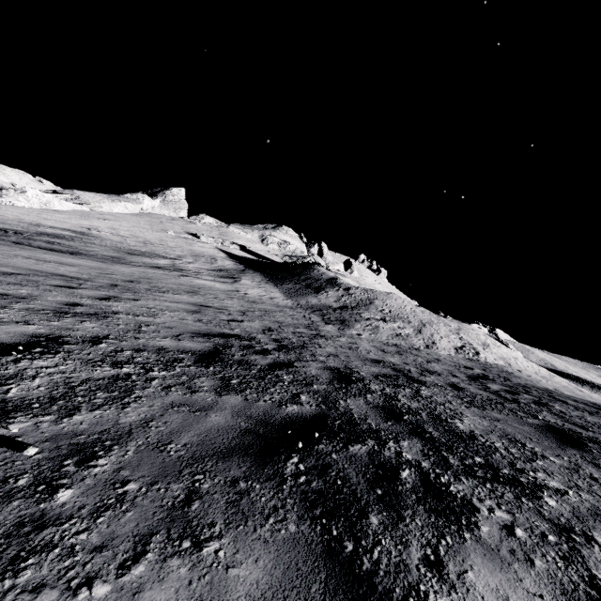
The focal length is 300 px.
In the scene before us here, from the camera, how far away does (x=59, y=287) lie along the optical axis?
6828mm

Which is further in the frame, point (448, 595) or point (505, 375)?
point (505, 375)

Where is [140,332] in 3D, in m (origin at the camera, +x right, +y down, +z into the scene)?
(-2.63, 0.53, 4.93)

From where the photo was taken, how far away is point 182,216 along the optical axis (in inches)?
1889

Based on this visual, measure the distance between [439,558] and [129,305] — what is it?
23.7 feet

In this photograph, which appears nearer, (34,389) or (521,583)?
(521,583)

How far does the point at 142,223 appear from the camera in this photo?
1323 inches

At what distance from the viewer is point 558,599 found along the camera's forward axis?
53.8 inches

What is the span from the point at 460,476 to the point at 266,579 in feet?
5.78

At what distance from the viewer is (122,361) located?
3.57m

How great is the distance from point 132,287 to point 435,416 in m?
9.50

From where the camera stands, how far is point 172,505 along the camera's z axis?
59.4 inches

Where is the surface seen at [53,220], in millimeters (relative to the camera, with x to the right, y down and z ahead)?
(-19239, -6266, 23453)

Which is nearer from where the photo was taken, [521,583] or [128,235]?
[521,583]

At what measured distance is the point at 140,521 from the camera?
1379mm

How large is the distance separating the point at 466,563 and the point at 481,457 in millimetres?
1493

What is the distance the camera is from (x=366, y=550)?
1436 mm

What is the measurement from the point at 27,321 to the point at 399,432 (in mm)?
4912

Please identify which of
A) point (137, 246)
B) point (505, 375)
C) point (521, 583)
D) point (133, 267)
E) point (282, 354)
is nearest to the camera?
point (521, 583)

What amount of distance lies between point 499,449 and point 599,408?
8.25m

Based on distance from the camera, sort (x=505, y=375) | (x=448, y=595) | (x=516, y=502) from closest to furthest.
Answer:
(x=448, y=595) < (x=516, y=502) < (x=505, y=375)

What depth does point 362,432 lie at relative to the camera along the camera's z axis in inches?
111

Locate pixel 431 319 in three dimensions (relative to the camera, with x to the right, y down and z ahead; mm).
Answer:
(9236, 1357, 21188)
